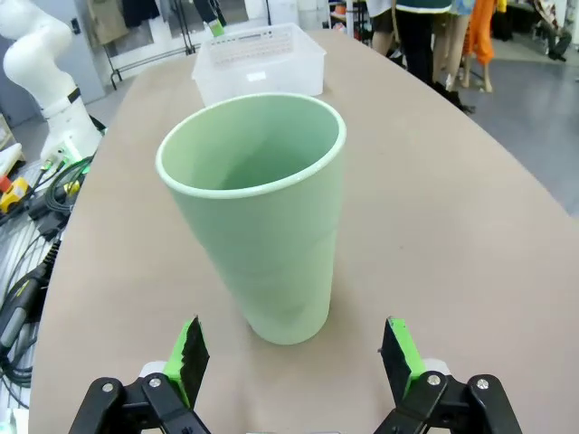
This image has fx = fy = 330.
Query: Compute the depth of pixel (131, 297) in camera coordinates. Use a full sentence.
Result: From the viewpoint of this photo, pixel (131, 297) is 28.0 centimeters away.
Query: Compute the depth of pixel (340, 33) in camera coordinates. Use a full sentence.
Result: From the viewpoint of this photo, pixel (340, 33) is 80.2 centimeters away.
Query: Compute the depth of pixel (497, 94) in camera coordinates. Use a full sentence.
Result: From the viewpoint of this photo, pixel (497, 94) is 225.0 centimeters away.
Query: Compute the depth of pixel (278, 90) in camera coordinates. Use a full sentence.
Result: From the viewpoint of this photo, pixel (278, 90) is 48.9 centimeters away.
